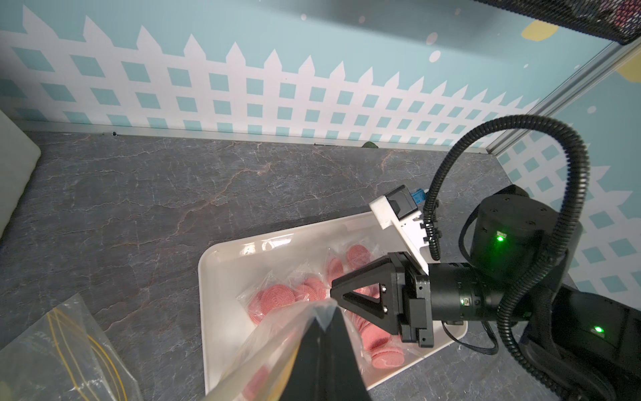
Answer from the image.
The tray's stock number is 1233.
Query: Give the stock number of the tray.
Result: 1233
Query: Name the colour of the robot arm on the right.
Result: Black
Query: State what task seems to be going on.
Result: Handling plastic-wrapped round items in a tray
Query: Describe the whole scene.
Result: A black robot arm with a gripper reaches over a pale tray holding pinkish-red round items in clear plastic, on a dark marbled surface. A clear plastic bag with yellow lines lies at the lower left, and part of another gripper shows at the bottom edge. Behind them is a light blue backdrop with a white picket fence pattern.
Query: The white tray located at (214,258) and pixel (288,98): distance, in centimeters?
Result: ~30.4 centimetres
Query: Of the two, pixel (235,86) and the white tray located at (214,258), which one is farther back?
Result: Pixel (235,86)
